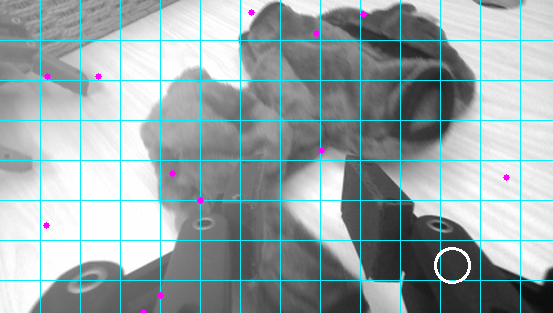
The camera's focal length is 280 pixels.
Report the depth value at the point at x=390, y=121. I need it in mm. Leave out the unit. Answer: 170
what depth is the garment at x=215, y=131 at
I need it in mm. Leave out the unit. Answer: 136
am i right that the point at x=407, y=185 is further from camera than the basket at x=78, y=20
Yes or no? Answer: No.
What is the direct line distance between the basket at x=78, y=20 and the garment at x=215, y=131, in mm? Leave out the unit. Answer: 263
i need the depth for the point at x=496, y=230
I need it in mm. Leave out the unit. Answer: 156
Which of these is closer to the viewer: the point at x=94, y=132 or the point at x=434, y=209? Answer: point at x=434, y=209
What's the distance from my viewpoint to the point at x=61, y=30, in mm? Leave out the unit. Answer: 283
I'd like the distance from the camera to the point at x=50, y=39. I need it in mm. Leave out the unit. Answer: 280
